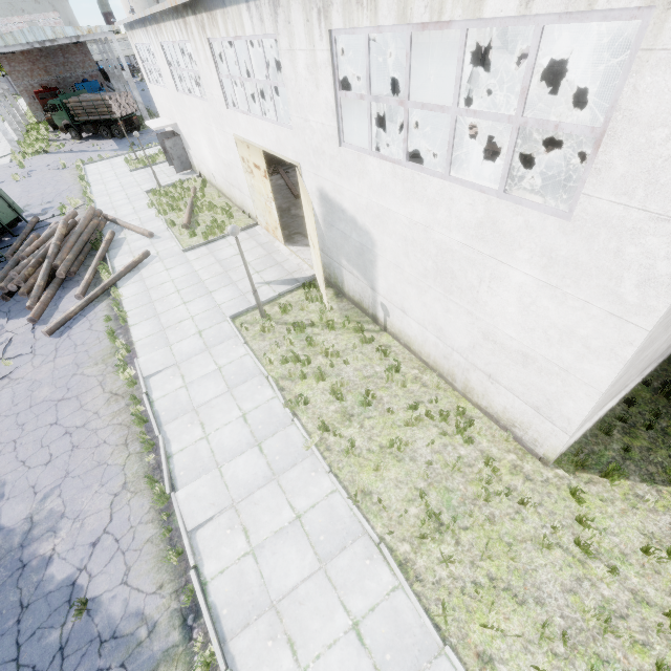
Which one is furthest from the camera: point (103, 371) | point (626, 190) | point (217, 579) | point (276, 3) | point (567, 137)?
point (567, 137)

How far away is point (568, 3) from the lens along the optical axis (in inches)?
139

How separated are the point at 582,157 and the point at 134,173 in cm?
2825

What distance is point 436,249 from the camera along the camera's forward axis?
684cm

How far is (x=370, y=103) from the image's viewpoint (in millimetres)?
6660

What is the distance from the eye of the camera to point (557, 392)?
591 centimetres

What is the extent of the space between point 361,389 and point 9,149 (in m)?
50.9

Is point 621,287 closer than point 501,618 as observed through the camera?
Yes

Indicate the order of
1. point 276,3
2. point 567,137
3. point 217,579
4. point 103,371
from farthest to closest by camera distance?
point 567,137
point 103,371
point 276,3
point 217,579

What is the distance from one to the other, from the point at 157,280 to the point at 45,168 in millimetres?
26569

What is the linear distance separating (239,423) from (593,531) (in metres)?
7.61

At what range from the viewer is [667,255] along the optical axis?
12.4 feet

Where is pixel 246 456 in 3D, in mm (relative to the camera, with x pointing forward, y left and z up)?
(7906, 2088, -2854)

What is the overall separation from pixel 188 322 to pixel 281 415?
18.1 feet

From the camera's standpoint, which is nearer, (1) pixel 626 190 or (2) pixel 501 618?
(1) pixel 626 190

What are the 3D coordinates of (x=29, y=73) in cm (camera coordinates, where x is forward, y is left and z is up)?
(4494, 4094, 3504)

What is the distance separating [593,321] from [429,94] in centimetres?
2557

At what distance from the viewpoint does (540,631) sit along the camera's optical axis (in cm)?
516

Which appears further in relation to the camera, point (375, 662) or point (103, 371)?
point (103, 371)

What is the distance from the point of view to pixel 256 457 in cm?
786

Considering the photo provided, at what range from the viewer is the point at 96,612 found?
6051 millimetres

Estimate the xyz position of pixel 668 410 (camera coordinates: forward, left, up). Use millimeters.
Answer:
(7605, -7546, -1699)

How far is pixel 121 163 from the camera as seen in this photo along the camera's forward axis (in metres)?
27.8
